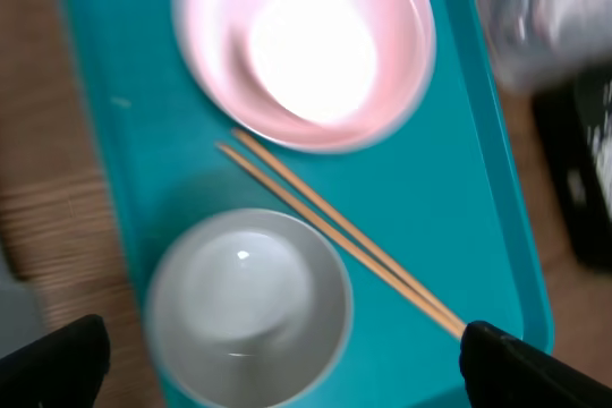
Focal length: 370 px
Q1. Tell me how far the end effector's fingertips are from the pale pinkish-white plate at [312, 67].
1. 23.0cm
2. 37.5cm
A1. 1

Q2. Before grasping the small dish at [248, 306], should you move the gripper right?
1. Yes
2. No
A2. 2

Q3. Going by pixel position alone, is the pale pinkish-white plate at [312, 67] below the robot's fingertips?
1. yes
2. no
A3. 2

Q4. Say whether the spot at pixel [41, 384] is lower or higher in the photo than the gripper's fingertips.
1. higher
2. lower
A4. 2

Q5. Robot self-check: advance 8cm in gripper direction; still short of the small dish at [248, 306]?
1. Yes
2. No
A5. 1

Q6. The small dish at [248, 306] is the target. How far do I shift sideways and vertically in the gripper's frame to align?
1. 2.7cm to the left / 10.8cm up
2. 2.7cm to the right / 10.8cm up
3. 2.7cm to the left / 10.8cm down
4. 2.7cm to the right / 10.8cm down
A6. 3

